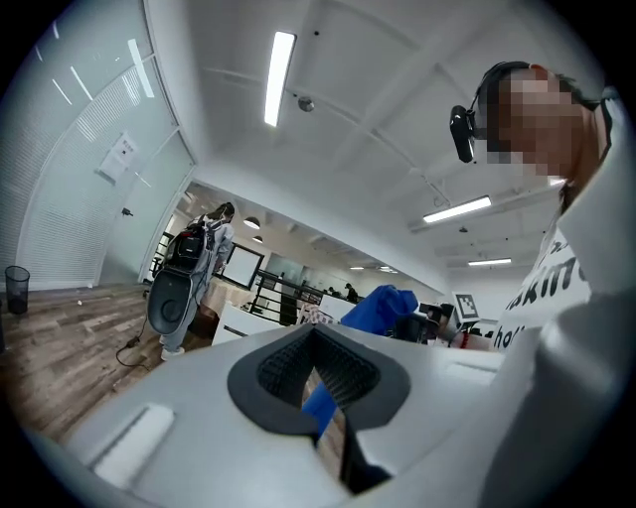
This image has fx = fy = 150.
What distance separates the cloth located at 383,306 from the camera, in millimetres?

248 millimetres, roughly.

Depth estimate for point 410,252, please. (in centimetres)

385.6 centimetres, roughly.

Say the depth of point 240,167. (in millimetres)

I'd estimate 2611 millimetres.

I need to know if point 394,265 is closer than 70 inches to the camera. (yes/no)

No

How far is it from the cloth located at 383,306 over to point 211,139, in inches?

~136.6 inches

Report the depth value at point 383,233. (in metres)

It's about 3.582 metres away.

